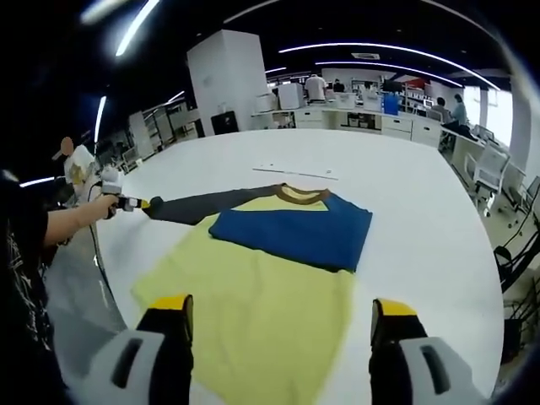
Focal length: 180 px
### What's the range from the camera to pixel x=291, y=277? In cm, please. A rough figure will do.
about 25 cm

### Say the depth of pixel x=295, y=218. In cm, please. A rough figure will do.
about 34 cm

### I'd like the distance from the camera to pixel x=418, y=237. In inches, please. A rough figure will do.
about 10 in

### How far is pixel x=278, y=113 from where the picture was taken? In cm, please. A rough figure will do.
about 259 cm

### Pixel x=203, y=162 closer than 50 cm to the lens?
no

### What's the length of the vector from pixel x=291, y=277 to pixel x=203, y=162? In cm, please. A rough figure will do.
about 73 cm

